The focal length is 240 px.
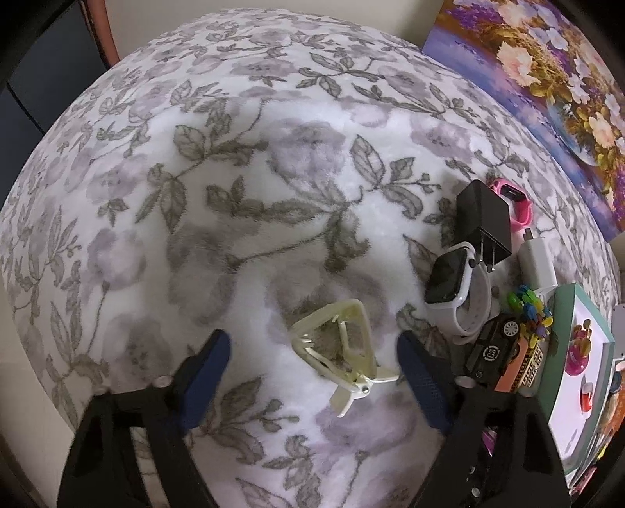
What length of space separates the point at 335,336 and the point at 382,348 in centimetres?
3.0

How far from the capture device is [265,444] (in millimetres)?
112

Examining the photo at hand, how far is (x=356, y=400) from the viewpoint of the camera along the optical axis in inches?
4.84

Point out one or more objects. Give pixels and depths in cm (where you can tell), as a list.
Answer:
- flower painting (547,78)
- pink watch (512,203): 17.3 cm
- blanket (195,195): 14.5 cm
- pale yellow hair clip (342,352): 12.9 cm
- grey smartwatch (457,289): 11.4 cm

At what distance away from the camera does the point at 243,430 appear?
11.3cm

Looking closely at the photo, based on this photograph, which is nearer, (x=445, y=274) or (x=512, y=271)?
(x=445, y=274)

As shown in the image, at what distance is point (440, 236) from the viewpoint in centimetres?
15.4

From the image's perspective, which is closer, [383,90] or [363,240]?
[363,240]

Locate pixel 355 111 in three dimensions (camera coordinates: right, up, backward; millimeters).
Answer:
(37, 130, -166)

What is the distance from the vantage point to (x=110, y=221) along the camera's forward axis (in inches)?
5.31

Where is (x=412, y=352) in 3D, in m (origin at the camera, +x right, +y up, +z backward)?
(0.041, -0.034, -0.088)

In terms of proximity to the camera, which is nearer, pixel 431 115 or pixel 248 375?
pixel 248 375

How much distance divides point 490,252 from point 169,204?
222 mm

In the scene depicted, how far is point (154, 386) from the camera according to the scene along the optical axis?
6.3 centimetres

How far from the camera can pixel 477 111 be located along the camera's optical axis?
0.691 ft

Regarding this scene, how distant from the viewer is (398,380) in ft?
0.418

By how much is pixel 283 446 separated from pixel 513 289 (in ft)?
0.689

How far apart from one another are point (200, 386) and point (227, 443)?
0.074 meters
